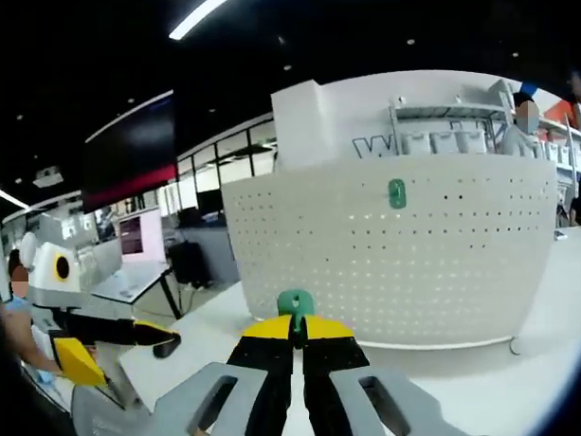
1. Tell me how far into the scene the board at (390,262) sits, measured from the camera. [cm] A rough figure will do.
Maybe 30 centimetres.
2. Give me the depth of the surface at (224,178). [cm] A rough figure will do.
449 centimetres.
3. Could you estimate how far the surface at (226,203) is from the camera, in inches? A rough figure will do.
I'd estimate 18 inches.
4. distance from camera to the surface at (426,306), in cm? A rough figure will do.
It's about 27 centimetres away.
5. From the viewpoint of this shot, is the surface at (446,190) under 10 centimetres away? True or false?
false
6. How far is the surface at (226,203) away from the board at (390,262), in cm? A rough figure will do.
Straight line: 37 centimetres.
